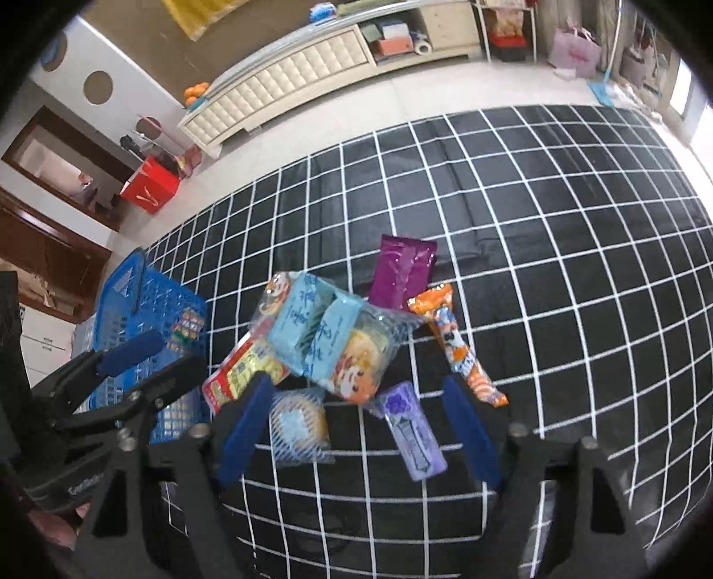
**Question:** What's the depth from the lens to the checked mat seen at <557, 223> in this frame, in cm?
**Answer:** Close to 20.5 centimeters.

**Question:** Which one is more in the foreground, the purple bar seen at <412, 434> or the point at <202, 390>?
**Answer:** The purple bar seen at <412, 434> is closest.

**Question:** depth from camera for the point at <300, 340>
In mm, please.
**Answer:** Somewhere near 224 millimeters.

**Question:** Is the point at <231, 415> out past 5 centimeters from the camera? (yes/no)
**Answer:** yes

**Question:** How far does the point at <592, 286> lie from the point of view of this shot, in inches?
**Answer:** About 7.0 inches.

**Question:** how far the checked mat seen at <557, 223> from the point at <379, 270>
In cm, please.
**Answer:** ~18.7 centimeters

